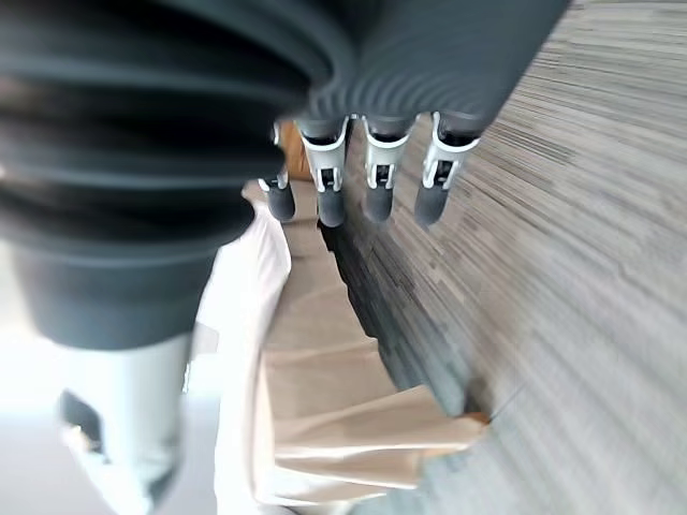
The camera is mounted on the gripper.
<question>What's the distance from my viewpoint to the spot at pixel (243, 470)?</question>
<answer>824 mm.</answer>
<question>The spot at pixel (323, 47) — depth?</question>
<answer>62 mm.</answer>
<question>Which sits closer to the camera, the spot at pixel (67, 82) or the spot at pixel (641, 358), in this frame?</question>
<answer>The spot at pixel (67, 82).</answer>
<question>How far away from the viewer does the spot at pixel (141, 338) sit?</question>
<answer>91 mm.</answer>
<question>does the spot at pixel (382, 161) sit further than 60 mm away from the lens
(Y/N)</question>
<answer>Y.</answer>
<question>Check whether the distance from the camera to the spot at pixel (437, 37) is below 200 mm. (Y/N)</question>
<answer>Y.</answer>
